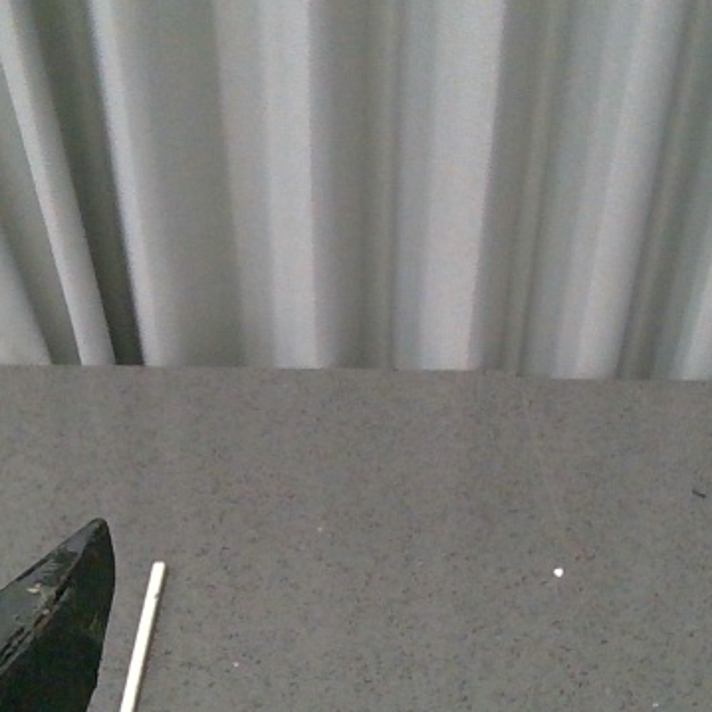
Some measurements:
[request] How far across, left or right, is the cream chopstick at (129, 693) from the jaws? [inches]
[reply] left by 5.0 in
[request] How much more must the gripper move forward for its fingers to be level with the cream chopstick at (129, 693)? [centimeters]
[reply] 19.0 cm
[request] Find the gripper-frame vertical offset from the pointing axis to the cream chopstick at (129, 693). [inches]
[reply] down by 11.0 in
